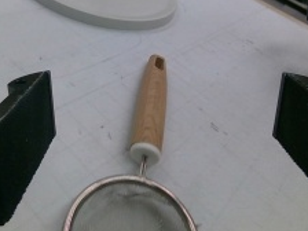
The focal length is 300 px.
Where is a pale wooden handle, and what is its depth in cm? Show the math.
Location: (151, 107)
Edge pixels: (135, 107), (165, 110)
Size in pixels = √((165 − 135)² + (110 − 107)²) = 30 px
True size ≈ 2.2 cm
Distance = focal length × true size / size in pixels = 300 × 2.2 / 30 = 22.0 cm
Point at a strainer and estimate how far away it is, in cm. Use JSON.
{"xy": [132, 215], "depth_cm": 17.1}
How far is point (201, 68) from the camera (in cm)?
31.8
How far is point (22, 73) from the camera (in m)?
0.23
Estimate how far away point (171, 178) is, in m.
0.20
